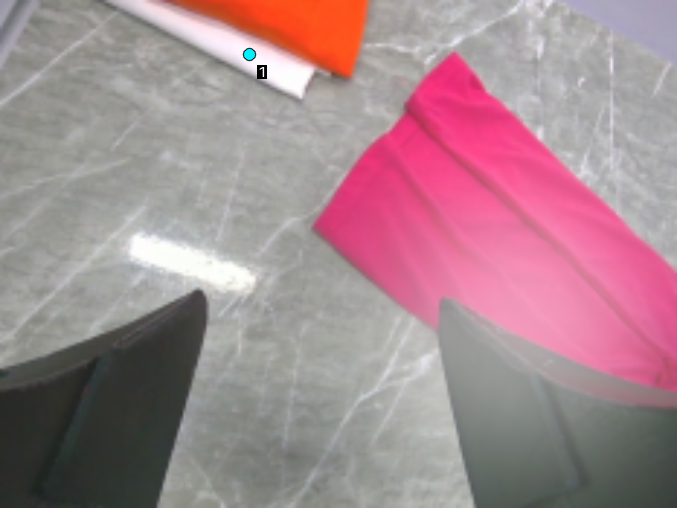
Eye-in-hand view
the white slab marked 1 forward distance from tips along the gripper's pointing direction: 10.6 inches
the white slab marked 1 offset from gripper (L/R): left: 2.8 inches
